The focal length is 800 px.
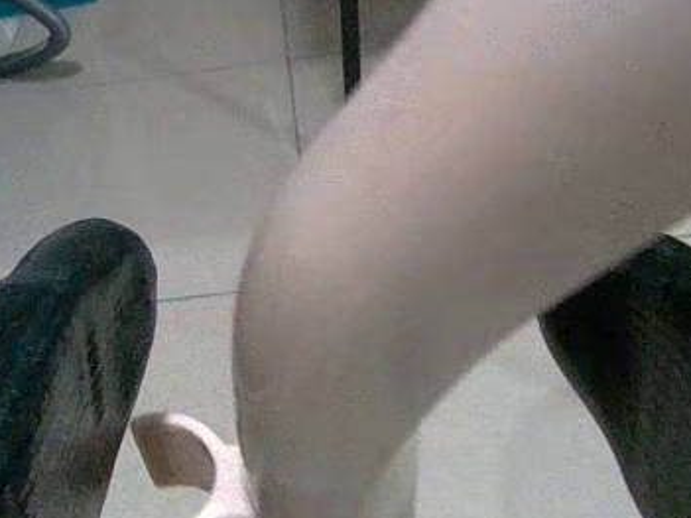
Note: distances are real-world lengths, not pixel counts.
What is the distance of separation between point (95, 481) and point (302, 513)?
2.6 centimetres

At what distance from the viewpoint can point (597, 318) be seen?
8.2cm

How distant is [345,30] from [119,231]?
33.15 inches

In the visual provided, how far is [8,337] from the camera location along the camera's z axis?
6.6 centimetres

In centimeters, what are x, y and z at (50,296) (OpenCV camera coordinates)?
(-2.7, 0.3, 7.2)

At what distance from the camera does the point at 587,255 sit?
6.4 centimetres

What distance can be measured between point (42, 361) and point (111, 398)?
17 millimetres

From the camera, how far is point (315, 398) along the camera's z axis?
77 mm

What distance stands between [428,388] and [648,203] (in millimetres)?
27

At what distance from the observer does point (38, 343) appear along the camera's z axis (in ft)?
0.217

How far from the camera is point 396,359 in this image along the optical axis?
7.2 cm

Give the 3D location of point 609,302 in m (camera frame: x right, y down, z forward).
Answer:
(0.026, 0.004, 0.080)

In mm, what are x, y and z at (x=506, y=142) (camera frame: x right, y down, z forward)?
(12, -9, 60)

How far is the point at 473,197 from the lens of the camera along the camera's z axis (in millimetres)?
62

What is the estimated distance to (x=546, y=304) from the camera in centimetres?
7.0

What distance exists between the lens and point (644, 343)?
0.076 meters
